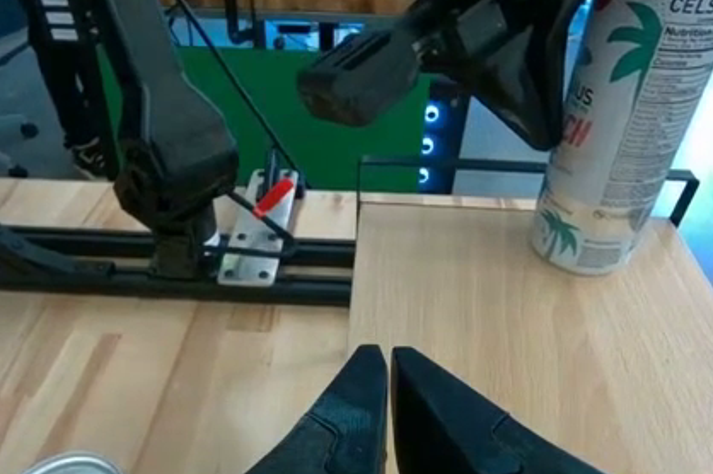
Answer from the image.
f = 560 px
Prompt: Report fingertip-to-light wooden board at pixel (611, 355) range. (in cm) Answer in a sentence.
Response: The light wooden board at pixel (611, 355) is located 19.5 centimeters from the end effector's fingertips.

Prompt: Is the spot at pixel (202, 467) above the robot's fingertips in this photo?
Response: No.

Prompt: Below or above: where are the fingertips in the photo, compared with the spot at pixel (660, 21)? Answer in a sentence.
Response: In the photo, the fingertips are below the spot at pixel (660, 21).

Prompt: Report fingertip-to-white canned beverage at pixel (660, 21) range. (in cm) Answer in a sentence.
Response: The white canned beverage at pixel (660, 21) is located 19.9 centimeters from the end effector's fingertips.

